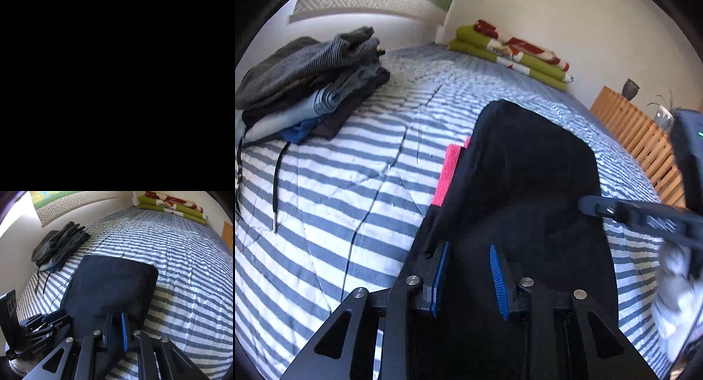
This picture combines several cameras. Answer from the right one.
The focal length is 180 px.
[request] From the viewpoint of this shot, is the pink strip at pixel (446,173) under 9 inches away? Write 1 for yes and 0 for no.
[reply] 1
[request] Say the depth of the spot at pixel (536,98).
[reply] 21.6 inches
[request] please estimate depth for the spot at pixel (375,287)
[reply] 4.0 inches
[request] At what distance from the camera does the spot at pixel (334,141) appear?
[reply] 6.7 inches
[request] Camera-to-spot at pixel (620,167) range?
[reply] 17.1 inches
